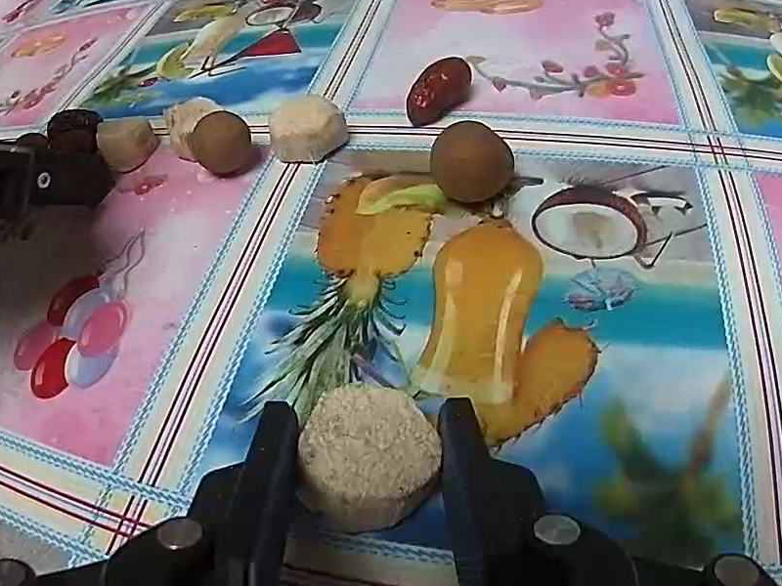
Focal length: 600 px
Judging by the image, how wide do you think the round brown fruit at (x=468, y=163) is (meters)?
0.024 m

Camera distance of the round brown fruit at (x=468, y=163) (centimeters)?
16.6 cm

